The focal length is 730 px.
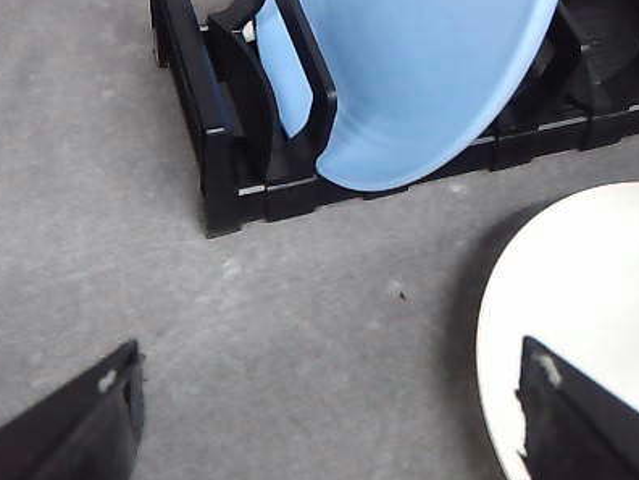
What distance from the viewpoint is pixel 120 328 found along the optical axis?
0.321 m

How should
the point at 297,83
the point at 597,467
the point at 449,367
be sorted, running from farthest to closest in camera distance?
the point at 297,83 → the point at 449,367 → the point at 597,467

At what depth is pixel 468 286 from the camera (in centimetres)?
35.2

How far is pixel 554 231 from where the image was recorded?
34.5 cm

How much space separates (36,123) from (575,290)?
0.277 meters

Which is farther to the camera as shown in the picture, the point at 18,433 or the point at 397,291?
the point at 397,291

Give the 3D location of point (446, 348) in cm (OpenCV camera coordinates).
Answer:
(5.7, 4.9, 33.5)

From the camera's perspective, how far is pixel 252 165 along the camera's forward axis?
0.342 m

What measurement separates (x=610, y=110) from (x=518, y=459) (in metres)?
0.190

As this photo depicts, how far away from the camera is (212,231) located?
0.343 metres

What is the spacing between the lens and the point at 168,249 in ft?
1.122

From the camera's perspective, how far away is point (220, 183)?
0.316 m

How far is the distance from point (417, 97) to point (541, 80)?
8.3cm

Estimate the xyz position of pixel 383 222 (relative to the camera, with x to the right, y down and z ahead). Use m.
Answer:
(0.032, -0.009, 0.364)

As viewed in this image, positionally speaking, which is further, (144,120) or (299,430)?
(144,120)

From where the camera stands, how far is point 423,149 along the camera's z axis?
0.961 feet

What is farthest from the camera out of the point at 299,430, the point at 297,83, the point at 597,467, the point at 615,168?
the point at 615,168

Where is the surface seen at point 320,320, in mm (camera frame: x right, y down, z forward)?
(0, 36, 334)

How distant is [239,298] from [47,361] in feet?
0.273

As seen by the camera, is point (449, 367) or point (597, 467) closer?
point (597, 467)

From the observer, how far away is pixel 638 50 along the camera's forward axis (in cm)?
37.1

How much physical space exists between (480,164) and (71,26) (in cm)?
23.5

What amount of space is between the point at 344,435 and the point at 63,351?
12.2 centimetres
